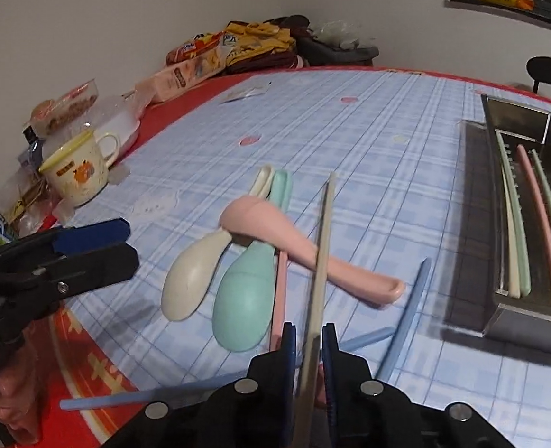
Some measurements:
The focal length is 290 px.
### Which of the two, pixel (x=145, y=159) or pixel (x=162, y=340), is further from the camera?
Pixel (x=145, y=159).

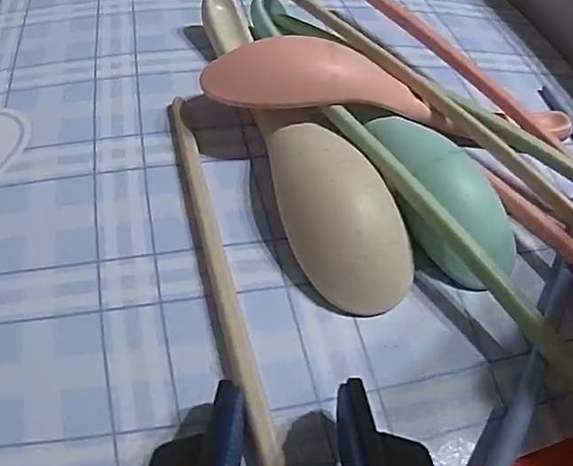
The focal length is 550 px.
### Which of the two, pixel (x=234, y=141) or pixel (x=531, y=378), is further from the camera?
Pixel (x=234, y=141).

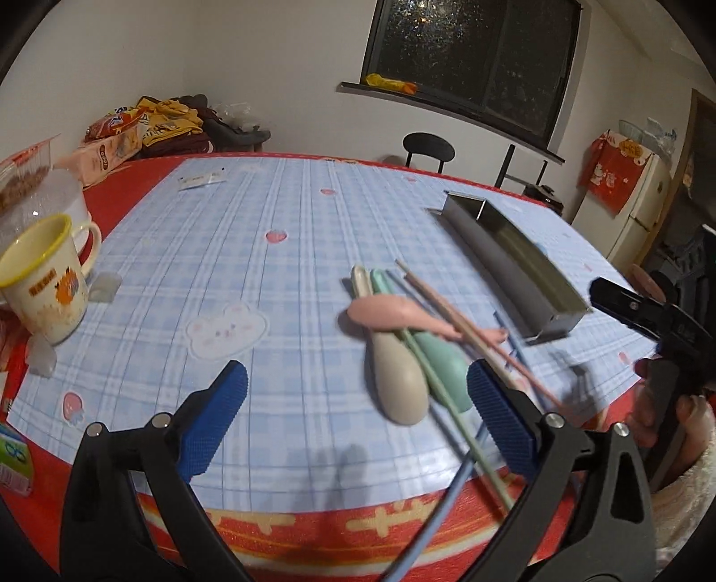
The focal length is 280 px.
### Which of the two, pixel (x=552, y=172) or pixel (x=479, y=188), is further from the camera?
Pixel (x=552, y=172).

